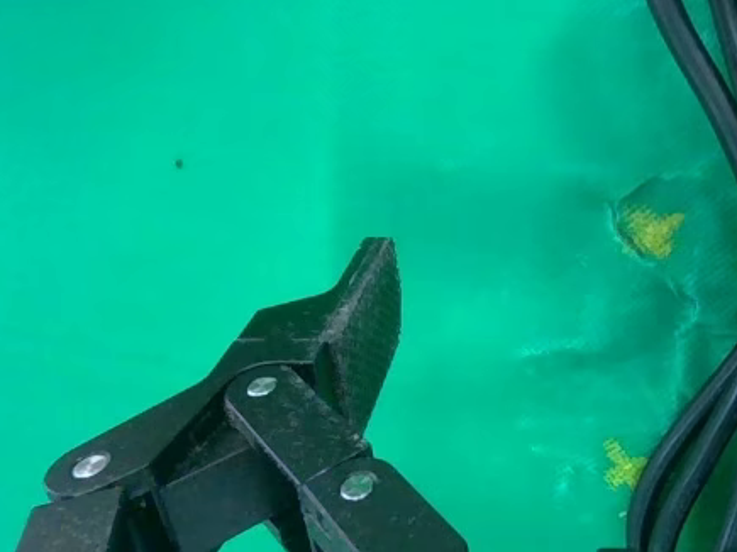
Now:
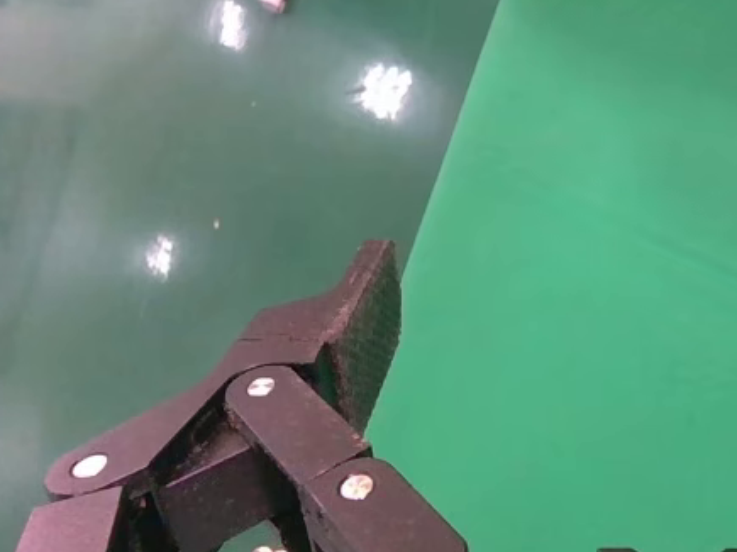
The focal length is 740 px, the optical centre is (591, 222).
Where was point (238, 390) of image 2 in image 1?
on the gripper
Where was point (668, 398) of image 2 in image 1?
hidden
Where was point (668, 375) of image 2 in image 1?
hidden
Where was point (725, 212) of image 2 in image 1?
[36, 278]
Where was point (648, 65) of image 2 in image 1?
out of view
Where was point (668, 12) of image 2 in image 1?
out of view
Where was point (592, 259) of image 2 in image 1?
out of view
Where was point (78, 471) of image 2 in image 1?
on the gripper
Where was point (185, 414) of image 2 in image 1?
on the gripper
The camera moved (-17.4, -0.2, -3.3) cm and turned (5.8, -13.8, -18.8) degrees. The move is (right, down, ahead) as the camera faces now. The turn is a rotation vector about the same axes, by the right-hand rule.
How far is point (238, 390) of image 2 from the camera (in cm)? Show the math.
In image 1: it moves with the camera, so can't triangulate
Estimated depth ≈ 10.3 cm
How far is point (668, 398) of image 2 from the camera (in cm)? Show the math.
In image 1: hidden, so can't triangulate
Estimated depth ≈ 31.7 cm
